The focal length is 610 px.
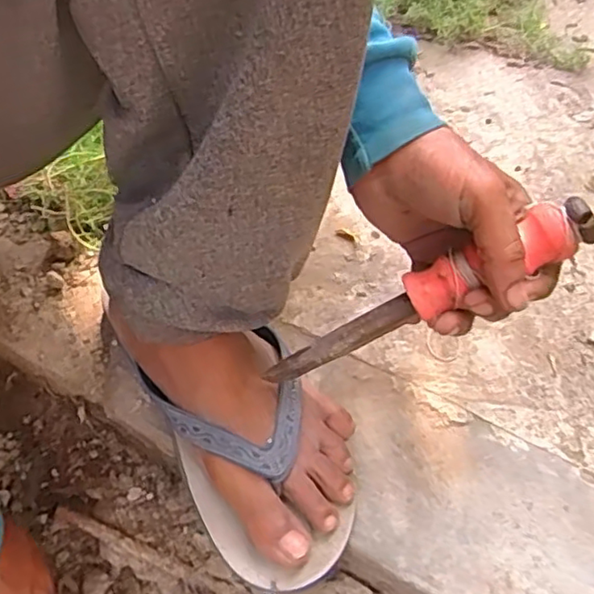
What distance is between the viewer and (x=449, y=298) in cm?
34.2

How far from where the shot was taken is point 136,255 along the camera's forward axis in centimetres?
30.9

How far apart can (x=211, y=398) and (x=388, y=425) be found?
13.5 cm

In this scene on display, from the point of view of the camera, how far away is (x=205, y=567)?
450mm

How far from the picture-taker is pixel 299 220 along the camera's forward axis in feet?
1.018

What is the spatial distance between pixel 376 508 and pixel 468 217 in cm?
20.1

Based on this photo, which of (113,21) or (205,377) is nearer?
(113,21)

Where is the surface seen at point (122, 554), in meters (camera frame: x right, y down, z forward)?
(-0.135, 0.197, 0.473)

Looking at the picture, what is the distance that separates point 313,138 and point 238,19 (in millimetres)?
57

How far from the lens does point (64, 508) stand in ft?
1.532

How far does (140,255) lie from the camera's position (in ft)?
1.007

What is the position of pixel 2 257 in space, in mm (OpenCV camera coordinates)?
(-255, -34, 521)

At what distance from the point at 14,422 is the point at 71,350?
0.094m

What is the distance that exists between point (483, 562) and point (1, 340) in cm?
38.2

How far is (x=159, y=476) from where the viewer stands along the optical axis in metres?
0.485

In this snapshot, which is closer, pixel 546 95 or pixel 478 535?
pixel 478 535

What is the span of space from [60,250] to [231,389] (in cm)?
23.8

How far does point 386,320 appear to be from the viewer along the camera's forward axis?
35.6 cm

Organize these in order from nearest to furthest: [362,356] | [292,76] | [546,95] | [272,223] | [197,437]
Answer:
[292,76]
[272,223]
[197,437]
[362,356]
[546,95]

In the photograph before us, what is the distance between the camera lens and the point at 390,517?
1.311 feet

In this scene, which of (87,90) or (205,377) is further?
(205,377)

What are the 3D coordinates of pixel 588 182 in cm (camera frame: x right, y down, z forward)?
(28.4, -11.2, 60.5)

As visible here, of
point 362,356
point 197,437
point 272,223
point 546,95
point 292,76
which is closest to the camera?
point 292,76
